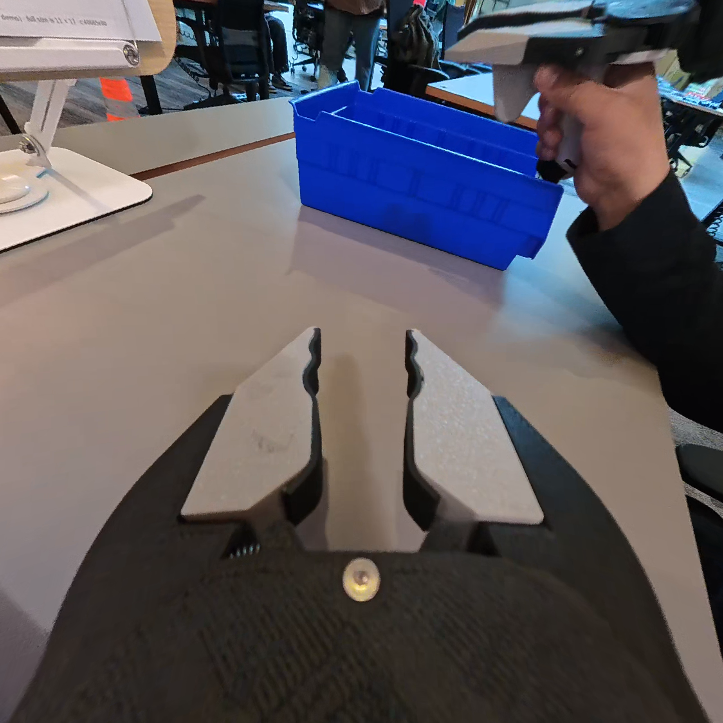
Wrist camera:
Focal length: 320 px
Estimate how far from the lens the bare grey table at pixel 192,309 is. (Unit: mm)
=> 251 mm
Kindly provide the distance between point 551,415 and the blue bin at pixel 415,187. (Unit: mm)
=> 255 mm
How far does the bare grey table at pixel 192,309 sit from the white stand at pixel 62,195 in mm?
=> 212 mm
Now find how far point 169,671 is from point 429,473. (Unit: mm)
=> 52 mm
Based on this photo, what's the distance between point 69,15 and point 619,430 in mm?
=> 503 mm
